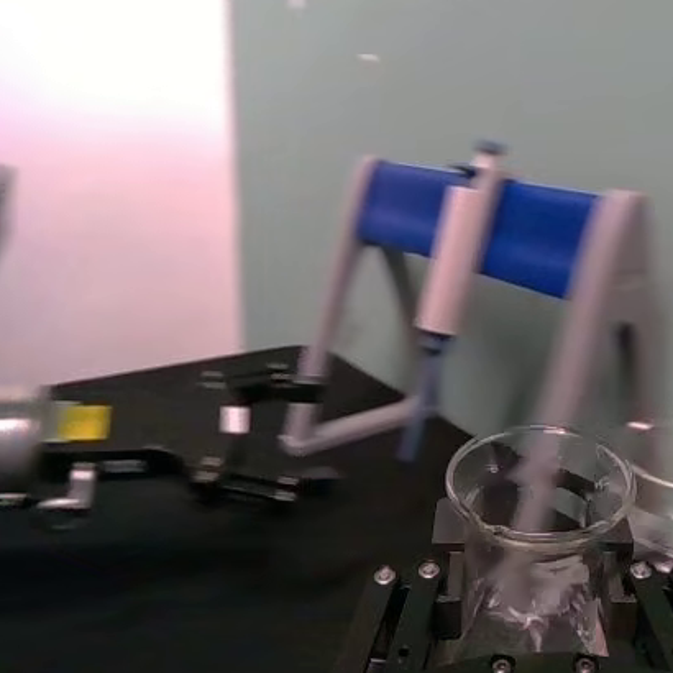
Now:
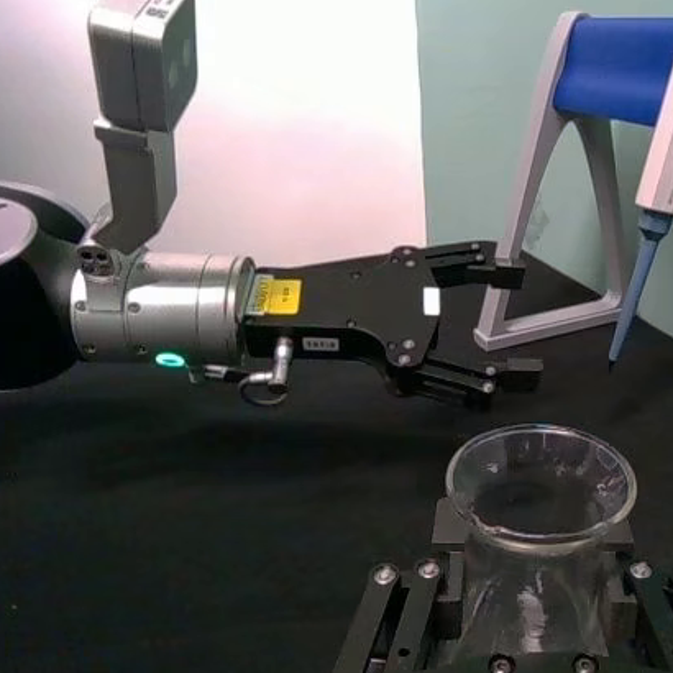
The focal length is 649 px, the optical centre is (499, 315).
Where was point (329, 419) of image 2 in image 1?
[130, 537]
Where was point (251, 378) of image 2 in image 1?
[45, 504]
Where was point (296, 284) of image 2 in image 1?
[102, 411]
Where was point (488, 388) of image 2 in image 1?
[289, 496]
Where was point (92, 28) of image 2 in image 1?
out of view
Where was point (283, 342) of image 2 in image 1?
[80, 467]
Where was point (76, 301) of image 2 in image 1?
out of view
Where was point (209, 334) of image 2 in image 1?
[4, 463]
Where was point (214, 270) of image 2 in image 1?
[13, 400]
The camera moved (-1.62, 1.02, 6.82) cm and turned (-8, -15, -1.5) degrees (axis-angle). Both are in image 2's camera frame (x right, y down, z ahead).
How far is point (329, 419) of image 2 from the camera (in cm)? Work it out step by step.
Match in image 1: (130, 537)
Lens distortion: small
Corrected for the turn = (130, 537) rotated by (8, 15, 1.5) degrees = (334, 416)
Disparity in x = 334 − 329 = 5 px, too small to triangulate
Depth ≈ 46.1 cm
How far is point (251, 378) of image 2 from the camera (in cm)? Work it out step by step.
Match in image 1: (45, 504)
Lens distortion: small
Corrected for the turn = (45, 504) rotated by (8, 15, 1.5) degrees = (268, 383)
Disparity in x = 268 − 251 = 17 px
Pixels from centre = 268 − 499 = -231 px
Depth = (focal length × move right − pixels from centre × move ahead) ÷ disparity = (649 × (-1.62) − (-231) × 6.82) ÷ 17 = (-1051.38 − (-1575.42)) ÷ 17 = 524.04 ÷ 17 = 30.8 cm
